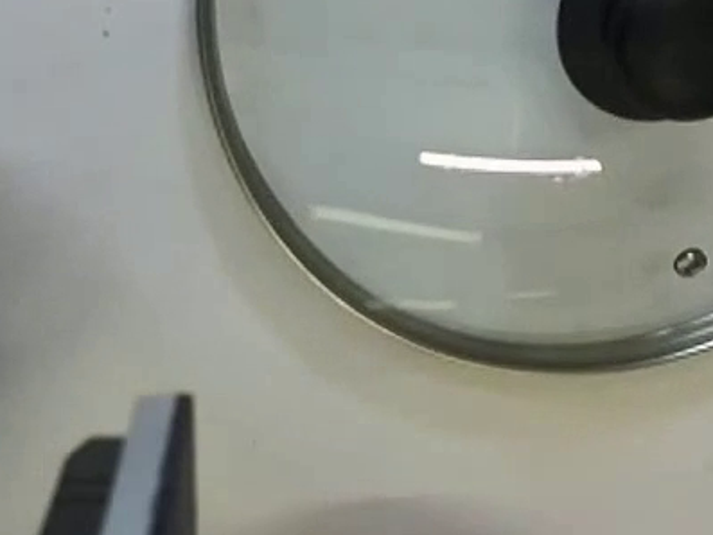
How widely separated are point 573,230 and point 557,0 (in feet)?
0.24

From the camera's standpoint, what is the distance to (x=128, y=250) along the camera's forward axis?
393mm

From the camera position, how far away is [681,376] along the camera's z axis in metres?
0.45

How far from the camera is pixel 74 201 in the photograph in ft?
1.26

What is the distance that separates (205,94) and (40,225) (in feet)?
0.20

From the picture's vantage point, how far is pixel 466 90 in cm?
39.0

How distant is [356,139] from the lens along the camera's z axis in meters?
0.39

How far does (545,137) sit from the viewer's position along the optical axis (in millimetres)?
400

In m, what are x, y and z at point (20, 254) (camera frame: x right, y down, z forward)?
(-0.100, -0.004, 0.386)

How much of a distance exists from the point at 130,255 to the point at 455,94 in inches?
4.25

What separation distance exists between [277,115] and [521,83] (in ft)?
0.24

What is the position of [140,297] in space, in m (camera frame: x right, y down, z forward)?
(-0.066, 0.009, 0.400)

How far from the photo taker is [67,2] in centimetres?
35.8

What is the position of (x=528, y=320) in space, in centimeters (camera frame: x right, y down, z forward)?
(5.6, 1.7, 42.9)

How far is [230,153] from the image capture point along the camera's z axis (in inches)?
14.83

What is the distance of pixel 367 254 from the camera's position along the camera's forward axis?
0.41 metres
